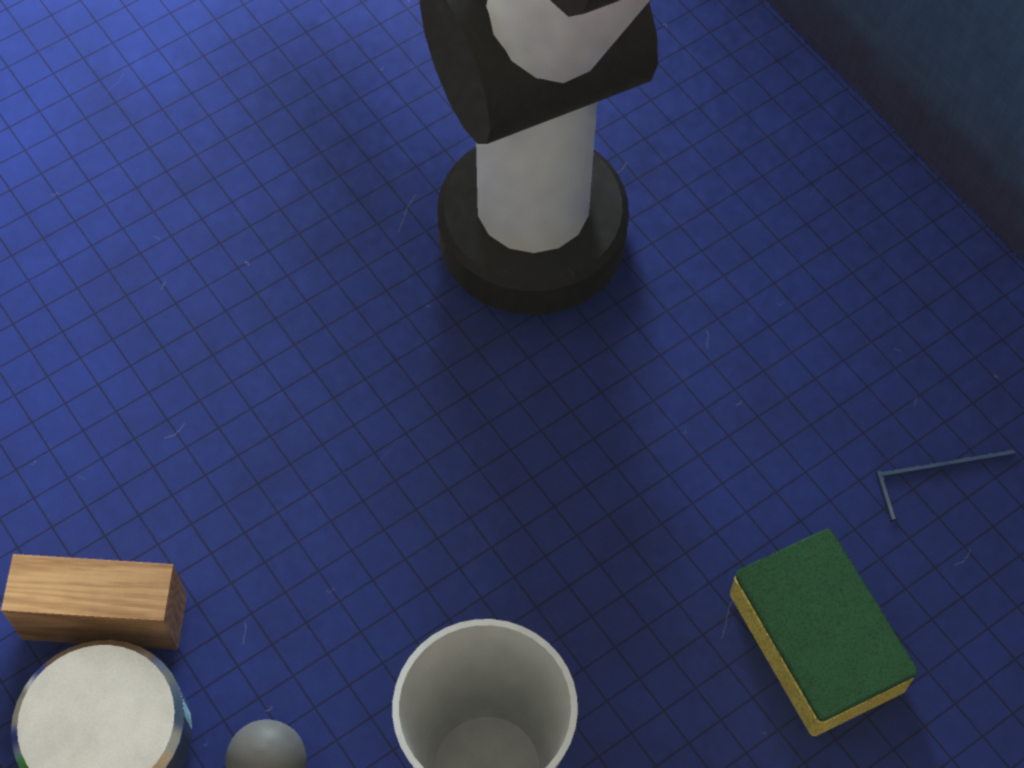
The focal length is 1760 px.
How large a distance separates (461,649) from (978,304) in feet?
1.28

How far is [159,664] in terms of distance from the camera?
88.1 cm

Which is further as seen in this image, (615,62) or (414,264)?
(414,264)

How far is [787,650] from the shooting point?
0.89 metres

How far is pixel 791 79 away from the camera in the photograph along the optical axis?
43.08 inches

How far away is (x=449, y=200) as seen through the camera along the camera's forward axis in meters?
1.01

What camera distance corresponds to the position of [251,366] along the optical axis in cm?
99.8

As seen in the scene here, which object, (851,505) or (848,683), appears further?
(851,505)

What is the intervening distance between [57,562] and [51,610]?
0.03 meters

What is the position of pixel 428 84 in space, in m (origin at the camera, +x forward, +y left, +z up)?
(1.091, 0.052, 0.186)

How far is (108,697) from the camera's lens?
871mm

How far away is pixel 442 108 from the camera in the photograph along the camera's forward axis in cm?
108.3

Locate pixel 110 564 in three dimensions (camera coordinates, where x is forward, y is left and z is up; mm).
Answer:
(894, 204, -92)

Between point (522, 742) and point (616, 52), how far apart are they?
34.8 centimetres

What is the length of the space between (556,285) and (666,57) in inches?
7.97

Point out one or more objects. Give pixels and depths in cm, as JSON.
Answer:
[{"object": "hex key", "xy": [928, 468], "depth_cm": 96.6}]

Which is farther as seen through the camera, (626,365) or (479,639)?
(626,365)

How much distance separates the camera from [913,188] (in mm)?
1056
